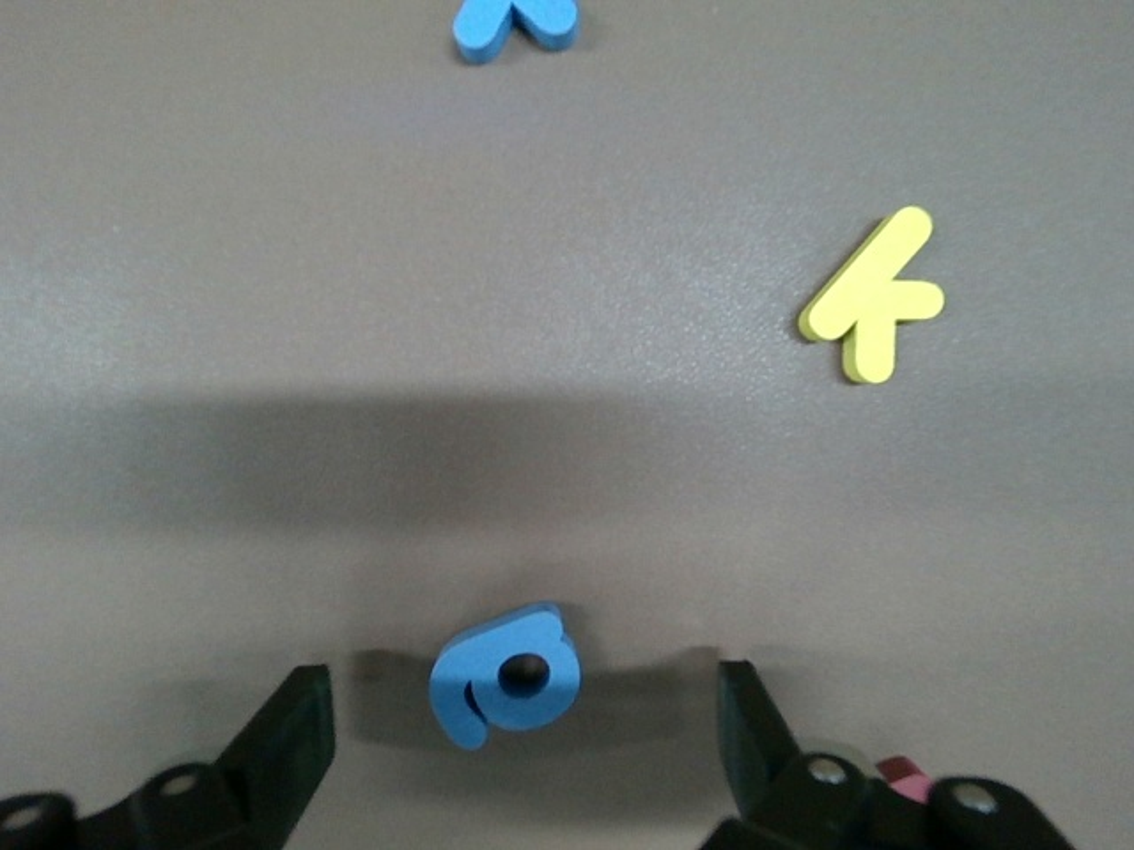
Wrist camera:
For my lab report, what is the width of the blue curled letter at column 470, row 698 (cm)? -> 3.2 cm
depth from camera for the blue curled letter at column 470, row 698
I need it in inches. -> 5.7 in
